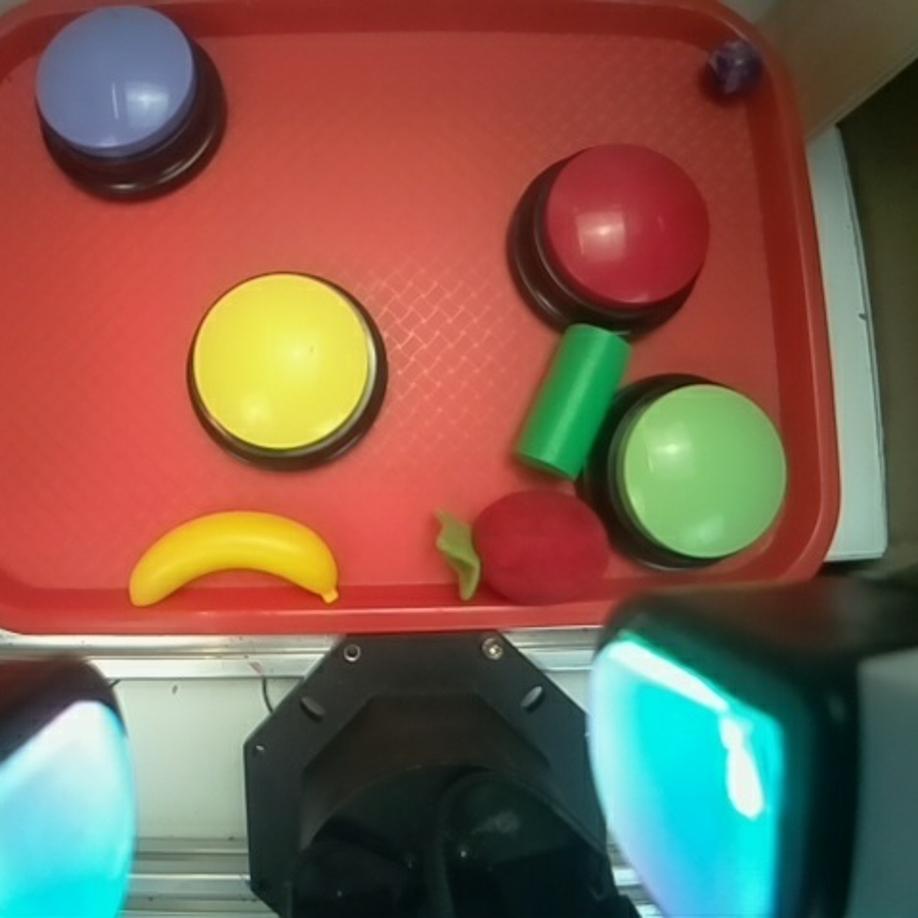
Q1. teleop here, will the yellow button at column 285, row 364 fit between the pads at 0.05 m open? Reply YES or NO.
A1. NO

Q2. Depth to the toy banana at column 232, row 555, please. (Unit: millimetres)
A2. roughly 259 mm

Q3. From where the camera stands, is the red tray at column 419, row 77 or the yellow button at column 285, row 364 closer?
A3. the yellow button

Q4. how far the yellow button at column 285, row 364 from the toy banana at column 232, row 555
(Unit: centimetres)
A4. roughly 8.1 cm

